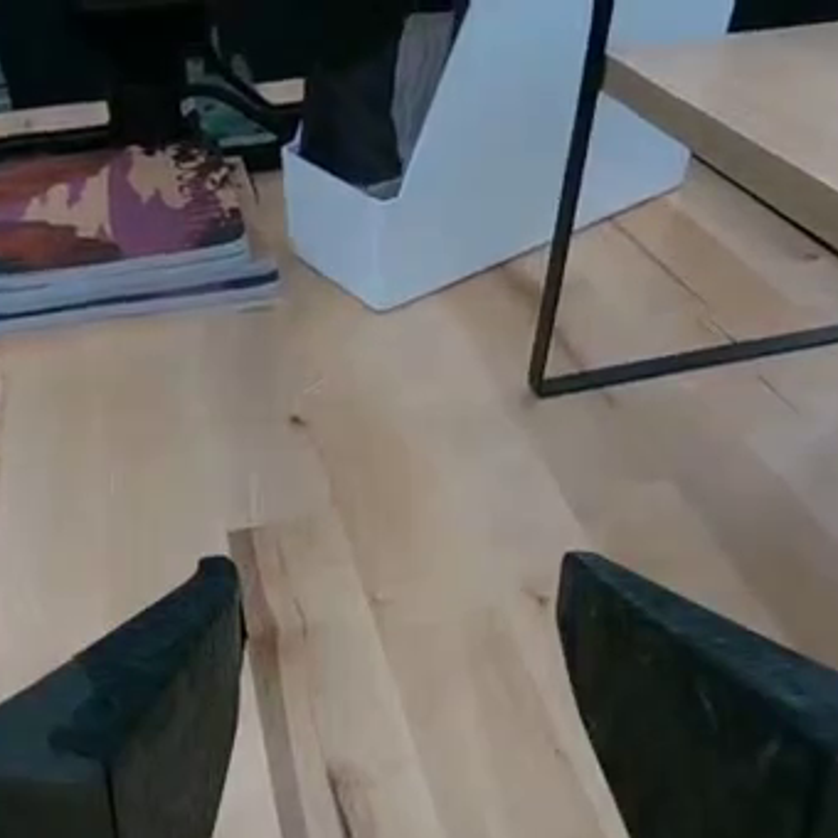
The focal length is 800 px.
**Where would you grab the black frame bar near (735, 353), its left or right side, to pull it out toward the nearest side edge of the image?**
Right.

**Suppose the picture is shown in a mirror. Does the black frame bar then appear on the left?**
Yes.

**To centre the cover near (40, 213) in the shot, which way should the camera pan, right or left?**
Left.

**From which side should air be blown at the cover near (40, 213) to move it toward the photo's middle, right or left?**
Left.

